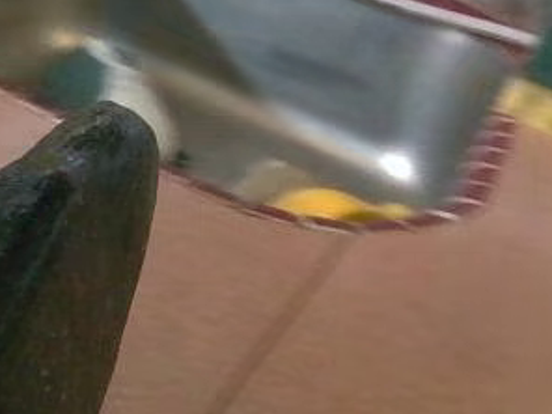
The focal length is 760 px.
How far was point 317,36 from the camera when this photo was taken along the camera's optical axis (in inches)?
22.24

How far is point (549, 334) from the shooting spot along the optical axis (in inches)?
9.34

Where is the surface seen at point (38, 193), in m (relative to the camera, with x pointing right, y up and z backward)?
(-0.022, 0.002, -0.073)

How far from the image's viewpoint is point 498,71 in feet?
1.567

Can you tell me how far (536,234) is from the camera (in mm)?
287

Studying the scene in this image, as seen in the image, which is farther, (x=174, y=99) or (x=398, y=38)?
(x=174, y=99)

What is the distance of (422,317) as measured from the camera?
232 mm

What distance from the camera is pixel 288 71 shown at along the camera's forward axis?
592 millimetres

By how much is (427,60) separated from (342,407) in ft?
1.230

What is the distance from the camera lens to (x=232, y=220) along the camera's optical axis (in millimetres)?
250

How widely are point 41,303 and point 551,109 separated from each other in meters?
0.346

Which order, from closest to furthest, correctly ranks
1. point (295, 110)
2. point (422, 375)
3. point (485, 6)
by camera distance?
point (422, 375) → point (485, 6) → point (295, 110)

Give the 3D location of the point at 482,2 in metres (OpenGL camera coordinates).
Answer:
(0.150, 0.149, -0.527)

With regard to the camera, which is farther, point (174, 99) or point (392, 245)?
point (174, 99)

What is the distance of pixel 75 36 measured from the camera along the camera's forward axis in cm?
62.4

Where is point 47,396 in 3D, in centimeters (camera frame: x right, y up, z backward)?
(-2.0, -1.6, -7.1)

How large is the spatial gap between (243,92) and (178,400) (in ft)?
1.463

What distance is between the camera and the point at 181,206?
0.251 m

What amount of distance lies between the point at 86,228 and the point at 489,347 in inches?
6.91

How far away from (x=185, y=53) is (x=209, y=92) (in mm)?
39

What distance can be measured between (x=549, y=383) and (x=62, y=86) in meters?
0.375

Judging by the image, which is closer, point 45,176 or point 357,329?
point 45,176

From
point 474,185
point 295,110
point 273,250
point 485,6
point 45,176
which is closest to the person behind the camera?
point 45,176
